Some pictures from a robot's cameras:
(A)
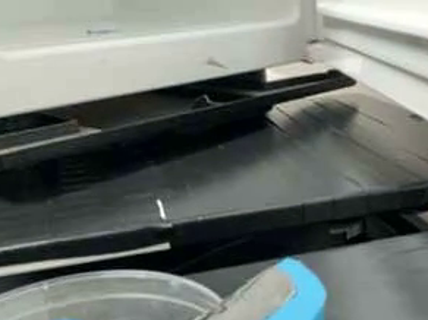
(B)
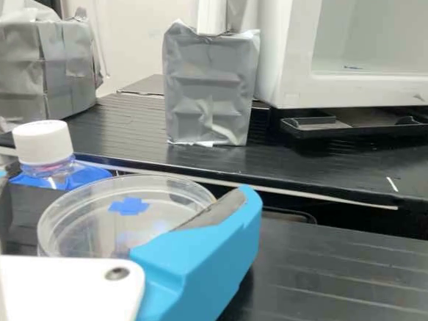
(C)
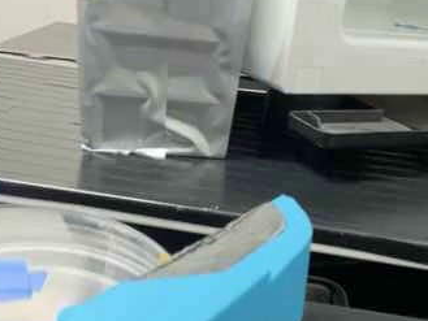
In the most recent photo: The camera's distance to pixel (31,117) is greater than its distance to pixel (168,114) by 2.1 inches.
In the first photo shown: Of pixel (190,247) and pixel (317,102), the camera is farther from pixel (317,102).
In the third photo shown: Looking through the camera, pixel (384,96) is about 15.8 inches away.
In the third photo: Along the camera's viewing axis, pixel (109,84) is 12.7 inches out.
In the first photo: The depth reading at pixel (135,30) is 20.8 inches.
